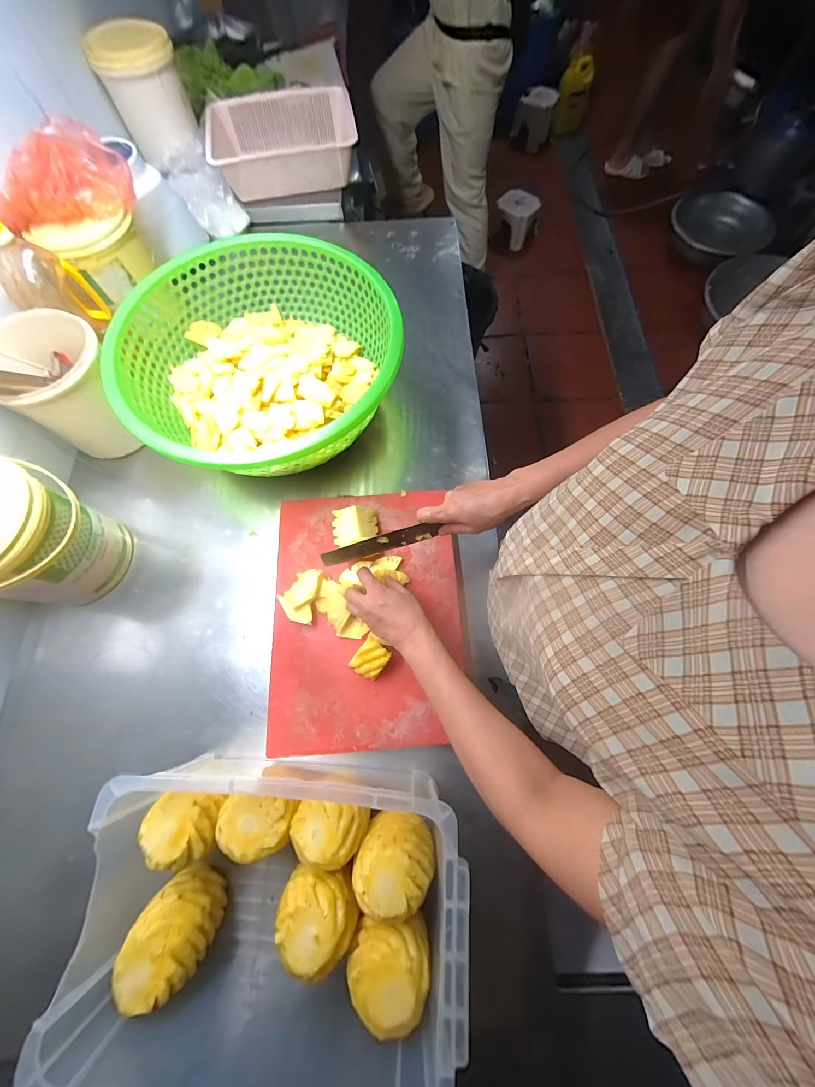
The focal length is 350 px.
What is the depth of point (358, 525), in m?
0.574
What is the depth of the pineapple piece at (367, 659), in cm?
52.2
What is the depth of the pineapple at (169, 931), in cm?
40.6
